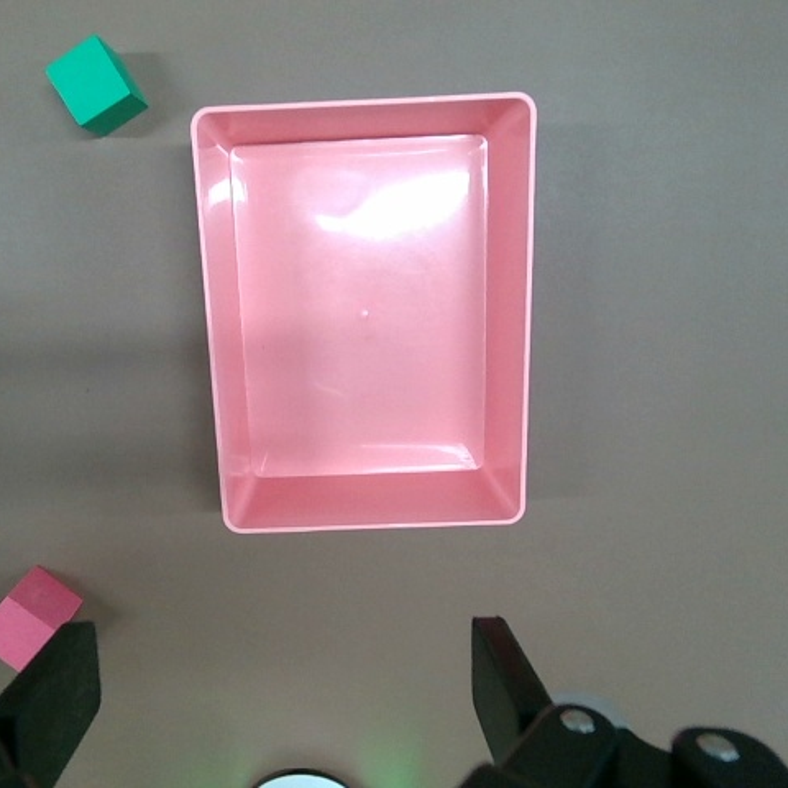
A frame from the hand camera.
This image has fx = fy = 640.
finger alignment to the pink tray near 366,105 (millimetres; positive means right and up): [+42, +230]
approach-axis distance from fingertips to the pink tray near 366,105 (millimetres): 309
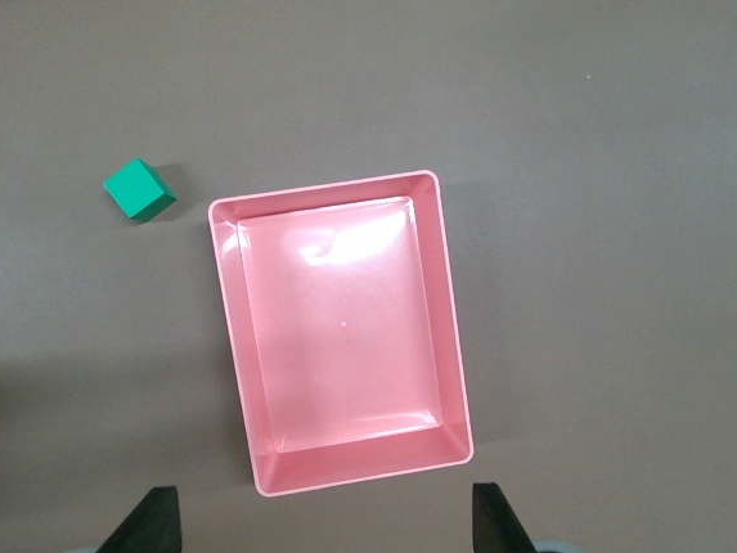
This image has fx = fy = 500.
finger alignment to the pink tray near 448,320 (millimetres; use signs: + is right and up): [+114, +3]
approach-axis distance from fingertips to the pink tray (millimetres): 395
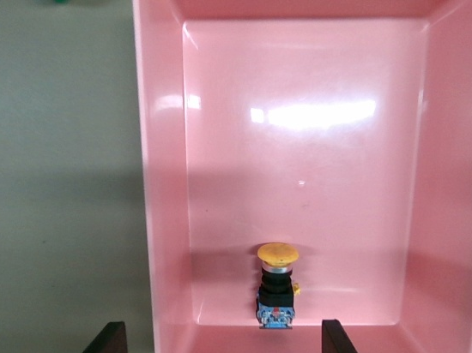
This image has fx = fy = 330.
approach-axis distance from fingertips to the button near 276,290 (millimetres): 147
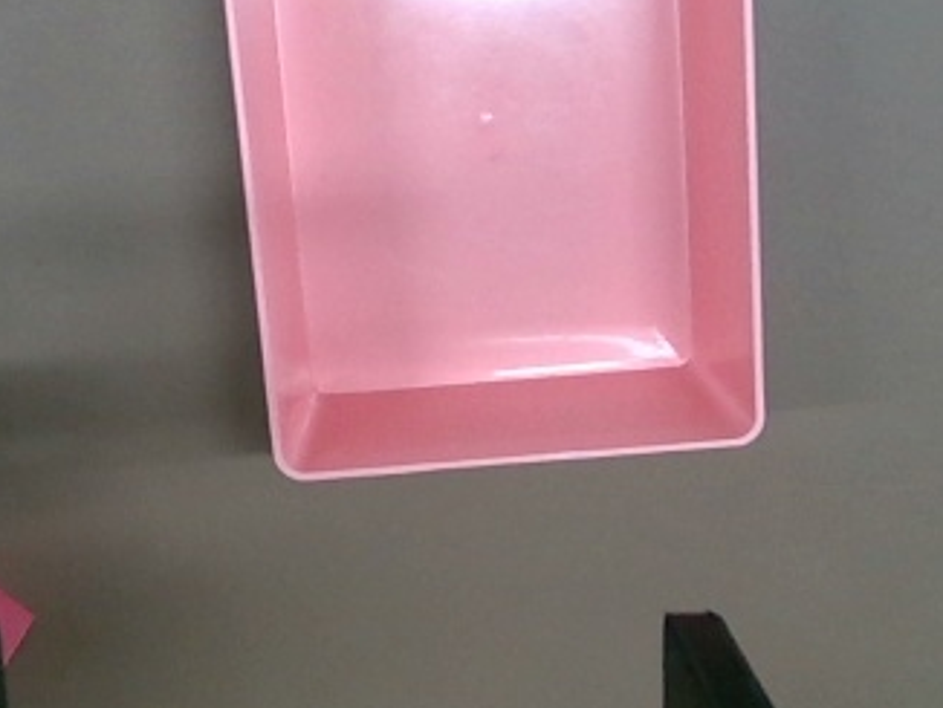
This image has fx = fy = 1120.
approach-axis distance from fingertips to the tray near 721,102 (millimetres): 401
